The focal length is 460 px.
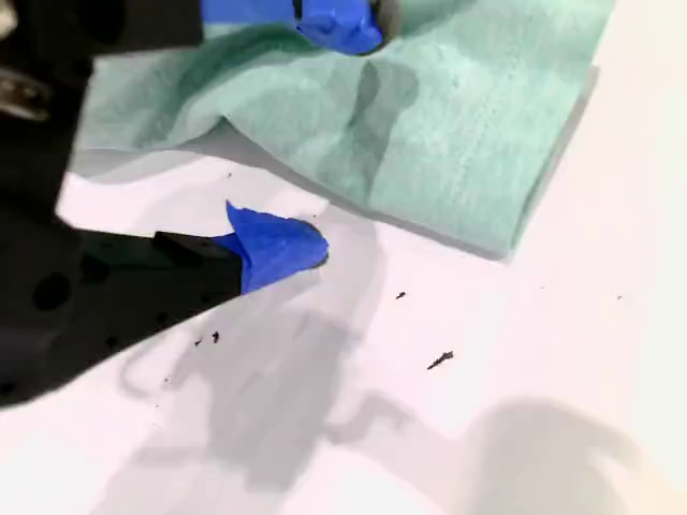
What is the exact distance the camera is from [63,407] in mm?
183

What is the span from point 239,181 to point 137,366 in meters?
0.085

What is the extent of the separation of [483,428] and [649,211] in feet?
0.253

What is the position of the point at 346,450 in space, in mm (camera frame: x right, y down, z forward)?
(-6, 66, 139)

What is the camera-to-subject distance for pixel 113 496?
166 millimetres

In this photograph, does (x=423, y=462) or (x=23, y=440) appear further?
(x=23, y=440)

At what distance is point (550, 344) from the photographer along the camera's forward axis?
12.5cm

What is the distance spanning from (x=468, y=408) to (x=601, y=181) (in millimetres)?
78

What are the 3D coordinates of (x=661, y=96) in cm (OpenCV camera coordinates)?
(8.0, -4.5, 12.8)

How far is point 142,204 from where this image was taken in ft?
0.633

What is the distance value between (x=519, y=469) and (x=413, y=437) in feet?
0.093

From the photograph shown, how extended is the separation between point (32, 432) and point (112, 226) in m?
0.094

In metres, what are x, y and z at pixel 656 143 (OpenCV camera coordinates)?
(0.077, -0.031, 0.126)

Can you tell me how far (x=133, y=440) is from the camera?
0.168m

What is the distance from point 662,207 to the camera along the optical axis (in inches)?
4.82

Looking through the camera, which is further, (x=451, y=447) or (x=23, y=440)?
(x=23, y=440)

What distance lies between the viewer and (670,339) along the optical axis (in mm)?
116

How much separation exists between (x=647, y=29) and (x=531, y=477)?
0.137m

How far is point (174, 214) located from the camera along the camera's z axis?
18.5 centimetres

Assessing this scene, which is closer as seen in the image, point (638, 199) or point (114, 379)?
point (638, 199)

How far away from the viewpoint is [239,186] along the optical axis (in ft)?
0.579
